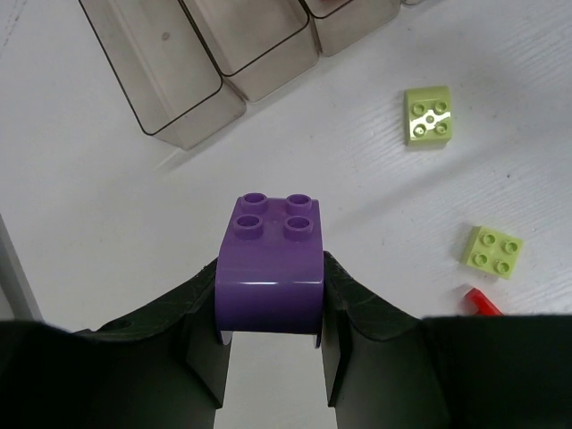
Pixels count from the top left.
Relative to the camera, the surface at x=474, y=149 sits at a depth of 28.1 centimetres.
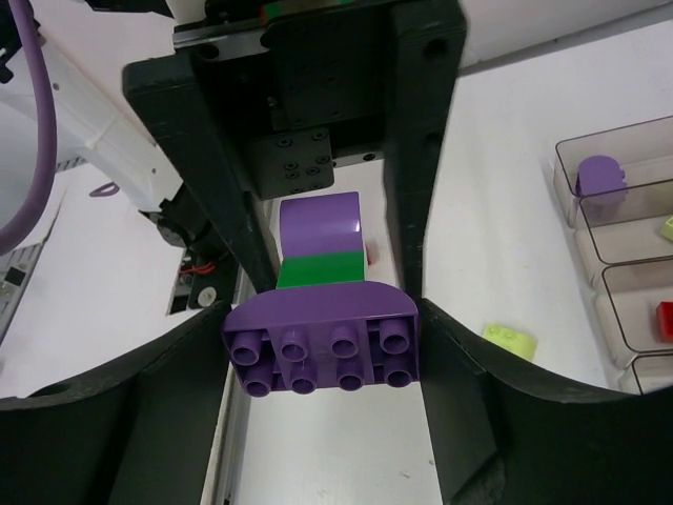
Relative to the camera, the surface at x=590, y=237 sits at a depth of 39.0 centimetres.
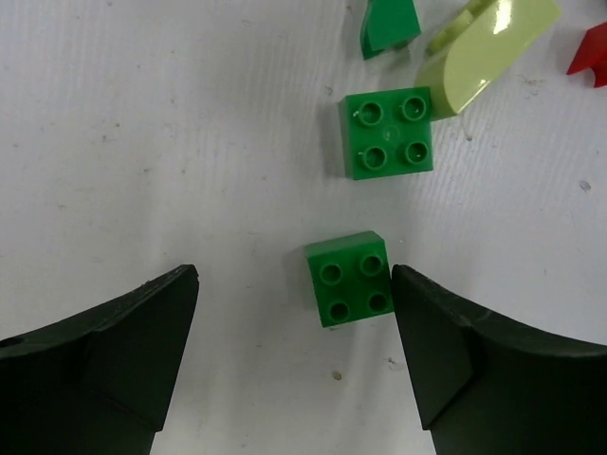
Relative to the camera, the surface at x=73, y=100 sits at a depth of 14.5 centimetres.
